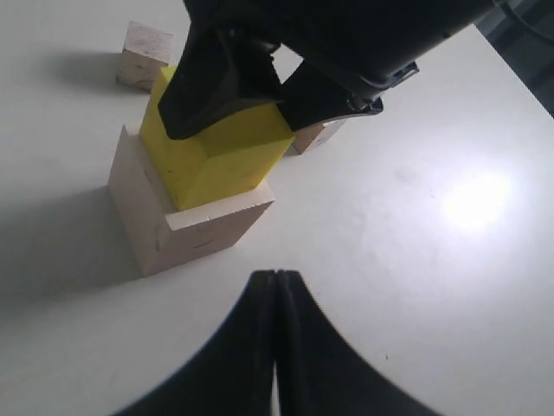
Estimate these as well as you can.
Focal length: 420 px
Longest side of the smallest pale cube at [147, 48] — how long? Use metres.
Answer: Approximately 0.054m
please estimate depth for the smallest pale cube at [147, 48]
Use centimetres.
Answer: Approximately 36.7cm
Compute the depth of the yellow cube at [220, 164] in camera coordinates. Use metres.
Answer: Approximately 0.224m
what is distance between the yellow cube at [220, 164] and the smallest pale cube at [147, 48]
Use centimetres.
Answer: Approximately 19.6cm
